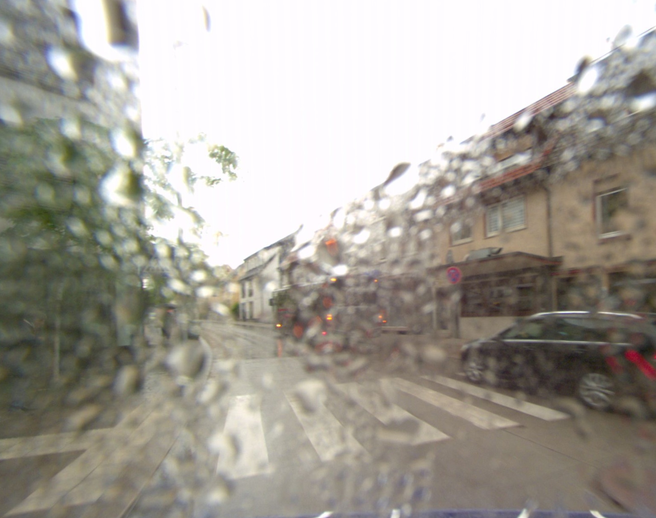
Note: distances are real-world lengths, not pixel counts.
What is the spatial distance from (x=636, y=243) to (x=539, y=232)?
3599 millimetres

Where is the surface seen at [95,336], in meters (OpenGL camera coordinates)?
(-6.54, -2.32, -12.31)

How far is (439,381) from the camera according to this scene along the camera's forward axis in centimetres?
813

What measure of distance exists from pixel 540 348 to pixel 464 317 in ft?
34.6

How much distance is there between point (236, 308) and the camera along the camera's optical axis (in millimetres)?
59256

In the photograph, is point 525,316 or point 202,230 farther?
point 525,316

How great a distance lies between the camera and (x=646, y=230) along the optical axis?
9.89 m

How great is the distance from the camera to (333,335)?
1566cm

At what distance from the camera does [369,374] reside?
9436 mm

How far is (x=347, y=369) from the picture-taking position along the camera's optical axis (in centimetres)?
1057

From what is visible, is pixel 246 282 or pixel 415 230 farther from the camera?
pixel 246 282

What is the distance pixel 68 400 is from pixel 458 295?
44.7 ft

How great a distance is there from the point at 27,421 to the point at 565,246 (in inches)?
564

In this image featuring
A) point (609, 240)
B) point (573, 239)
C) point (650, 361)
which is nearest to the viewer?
point (650, 361)

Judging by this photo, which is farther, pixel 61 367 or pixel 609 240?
pixel 609 240

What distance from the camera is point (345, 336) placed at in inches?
622

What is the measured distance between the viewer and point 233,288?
2573 inches

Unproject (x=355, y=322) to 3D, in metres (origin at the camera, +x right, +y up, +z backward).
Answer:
(1.22, -2.65, -15.96)

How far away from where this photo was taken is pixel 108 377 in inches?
437

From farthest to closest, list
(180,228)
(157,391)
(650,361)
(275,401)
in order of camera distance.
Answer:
1. (180,228)
2. (157,391)
3. (275,401)
4. (650,361)

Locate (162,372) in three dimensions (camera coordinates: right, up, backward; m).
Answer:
(-4.60, -3.28, -11.69)

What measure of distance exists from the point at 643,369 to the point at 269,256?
45.3 m

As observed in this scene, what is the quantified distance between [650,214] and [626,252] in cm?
120
